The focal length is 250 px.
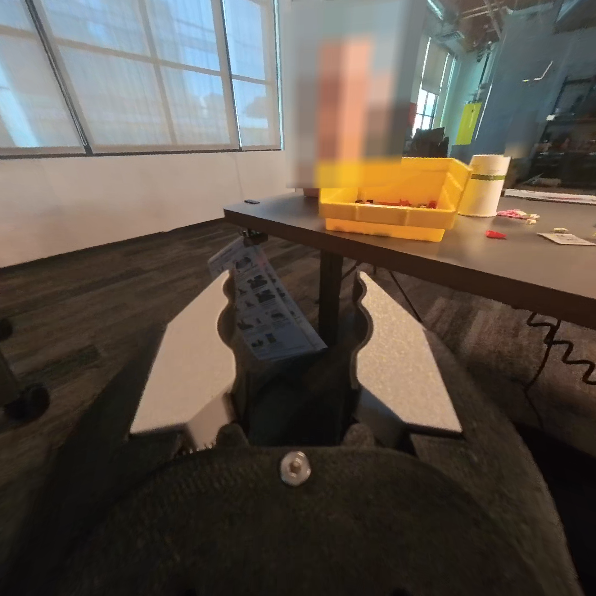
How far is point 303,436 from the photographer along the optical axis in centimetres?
81.3

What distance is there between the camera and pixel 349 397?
0.936 meters

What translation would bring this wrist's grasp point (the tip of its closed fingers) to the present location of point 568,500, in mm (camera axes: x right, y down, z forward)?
(298, 238, 123)

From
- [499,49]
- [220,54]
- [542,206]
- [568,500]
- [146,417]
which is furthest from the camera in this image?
[499,49]

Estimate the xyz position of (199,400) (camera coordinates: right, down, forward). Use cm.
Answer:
(-2.6, 2.7, 6.7)

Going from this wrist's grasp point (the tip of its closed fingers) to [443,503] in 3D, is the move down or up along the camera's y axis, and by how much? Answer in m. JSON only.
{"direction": "down", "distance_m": 0.053}

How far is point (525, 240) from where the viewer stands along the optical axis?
0.397 m

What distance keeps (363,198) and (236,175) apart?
2853mm

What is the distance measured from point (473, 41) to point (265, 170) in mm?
4677

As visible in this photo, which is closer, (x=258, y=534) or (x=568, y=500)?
(x=258, y=534)

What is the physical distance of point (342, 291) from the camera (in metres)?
1.610

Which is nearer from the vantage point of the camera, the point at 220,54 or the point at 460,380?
the point at 460,380

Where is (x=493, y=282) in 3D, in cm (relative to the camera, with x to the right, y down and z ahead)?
(23.5, -1.9, 30.1)

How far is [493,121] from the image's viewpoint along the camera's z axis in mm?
4196

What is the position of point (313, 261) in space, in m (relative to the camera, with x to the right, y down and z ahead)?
(0.126, -0.291, 2.014)

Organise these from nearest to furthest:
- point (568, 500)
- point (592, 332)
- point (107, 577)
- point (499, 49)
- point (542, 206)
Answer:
point (107, 577), point (568, 500), point (542, 206), point (592, 332), point (499, 49)

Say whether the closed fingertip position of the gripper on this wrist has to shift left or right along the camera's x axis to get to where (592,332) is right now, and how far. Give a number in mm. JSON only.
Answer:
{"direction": "right", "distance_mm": 1439}

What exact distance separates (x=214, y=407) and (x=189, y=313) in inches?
1.78

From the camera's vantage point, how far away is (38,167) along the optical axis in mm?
1839

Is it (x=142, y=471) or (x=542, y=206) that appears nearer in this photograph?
(x=142, y=471)

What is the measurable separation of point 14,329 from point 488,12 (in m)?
7.130

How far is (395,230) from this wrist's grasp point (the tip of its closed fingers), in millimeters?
310

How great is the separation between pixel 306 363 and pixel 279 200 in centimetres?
65.0

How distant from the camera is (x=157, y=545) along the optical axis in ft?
0.134

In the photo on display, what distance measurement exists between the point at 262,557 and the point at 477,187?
25.45 inches

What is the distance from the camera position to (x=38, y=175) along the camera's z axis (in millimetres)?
1852

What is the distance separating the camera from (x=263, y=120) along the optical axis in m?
3.193
